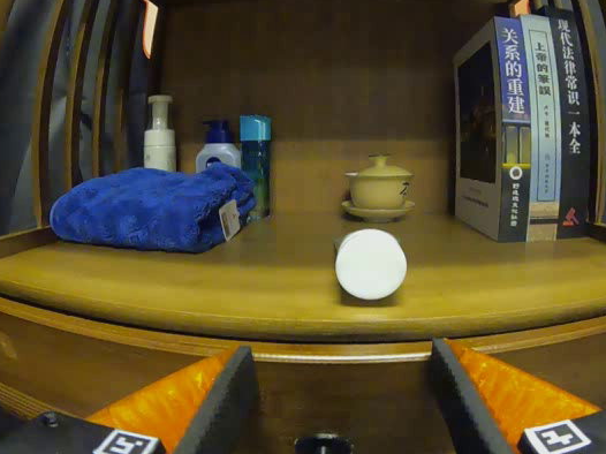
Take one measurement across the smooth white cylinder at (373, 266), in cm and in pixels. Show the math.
Physical span ≈ 3.8 cm
Opposite edges: (334, 266), (407, 266)
Span in pixels = 407 - 334 = 73 px
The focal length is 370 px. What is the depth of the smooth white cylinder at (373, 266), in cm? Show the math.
Depth = focal length · physical span / span in pixels = 370 · 3.8 / 73 = 19.3 cm
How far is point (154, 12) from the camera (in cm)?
45.2
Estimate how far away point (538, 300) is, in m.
0.184
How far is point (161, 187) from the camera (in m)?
0.328
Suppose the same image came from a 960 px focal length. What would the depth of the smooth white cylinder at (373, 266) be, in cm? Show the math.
Depth = focal length · physical span / span in pixels = 960 · 3.8 / 73 = 50.0 cm
